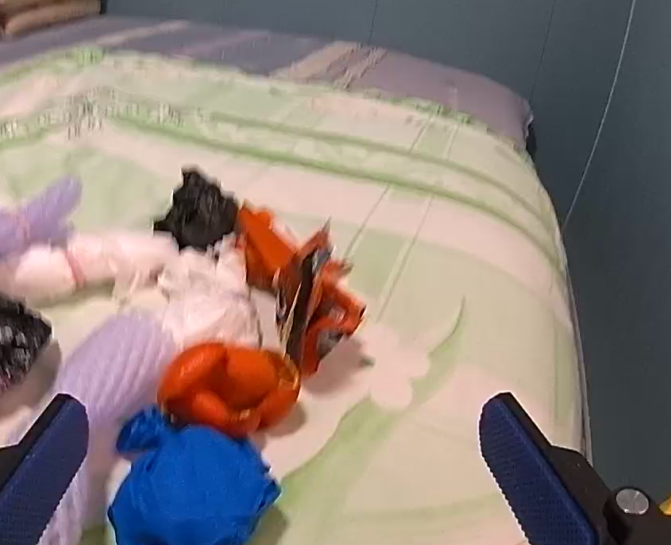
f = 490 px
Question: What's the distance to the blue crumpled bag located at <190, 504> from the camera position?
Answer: 15.6 cm.

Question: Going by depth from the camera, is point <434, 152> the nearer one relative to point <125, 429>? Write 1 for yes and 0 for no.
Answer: 0

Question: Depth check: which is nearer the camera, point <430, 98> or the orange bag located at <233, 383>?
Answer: The orange bag located at <233, 383>.

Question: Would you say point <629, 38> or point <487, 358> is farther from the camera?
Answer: Point <629, 38>.

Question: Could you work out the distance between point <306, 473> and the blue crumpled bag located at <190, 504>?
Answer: 6.7 cm.

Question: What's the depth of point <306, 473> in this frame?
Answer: 21.1 cm.

